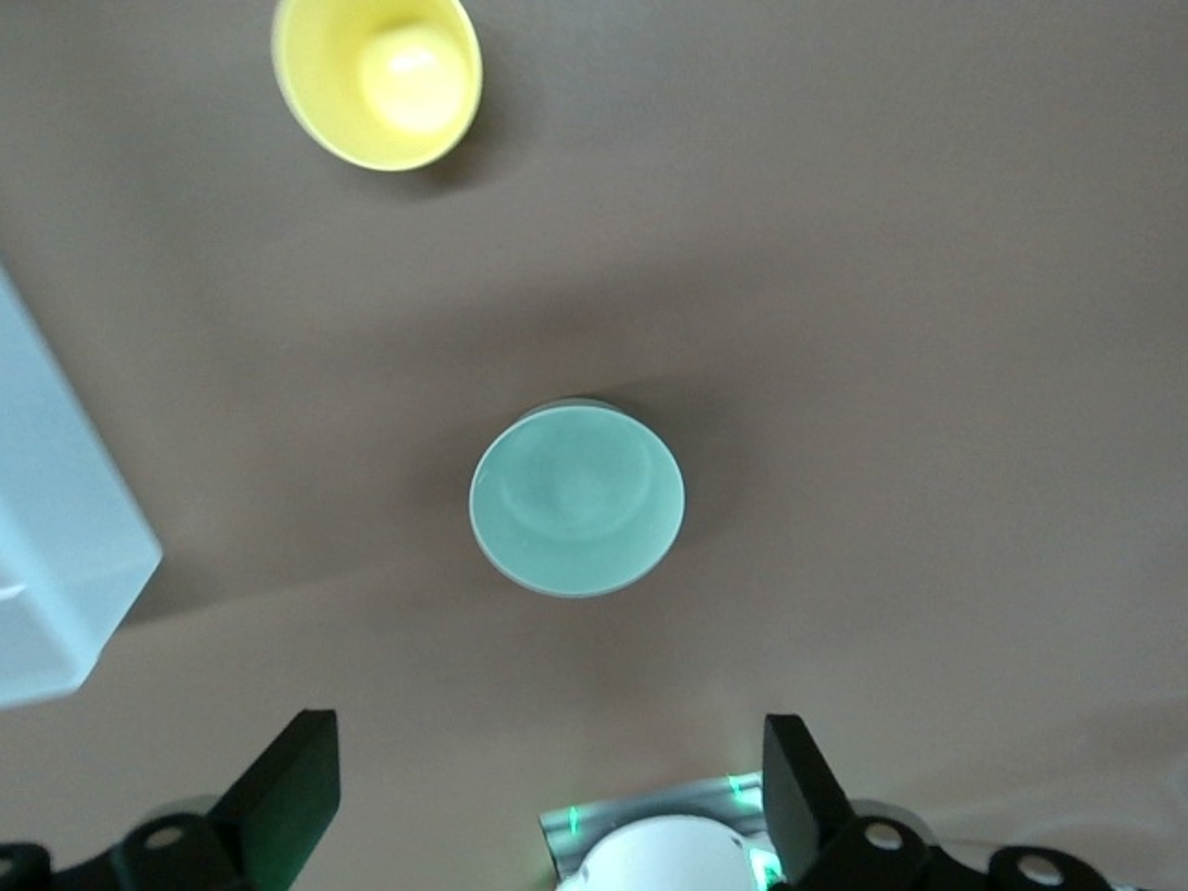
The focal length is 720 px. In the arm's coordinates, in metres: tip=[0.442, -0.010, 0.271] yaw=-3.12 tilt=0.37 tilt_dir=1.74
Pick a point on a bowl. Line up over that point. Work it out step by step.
Bowl: pixel (580, 490)
Spot straight below the gripper: (551, 349)
Gap right in the image ≈ 0.013 m
Gap up in the image ≈ -0.090 m
Image right, in the arm's axes = (cos(yaw), sin(yaw)) = (cos(-3.12), sin(-3.12)) = (-1.000, -0.022)
Image up, in the arm's axes = (-sin(yaw), cos(yaw)) = (0.022, -1.000)
Move = gap right · image right + gap up · image up = 0.013 · (-1.000, -0.022) + (-0.090) · (0.022, -1.000) = (-0.015, 0.090) m
Target = tip + move = (0.442, -0.010) + (-0.015, 0.090) = (0.427, 0.080) m
Distance to move = √((-0.015)² + 0.090²) = 0.091 m
Lined up before the move (within 0.02 m)? 0.091 ≥ 0.02, so no
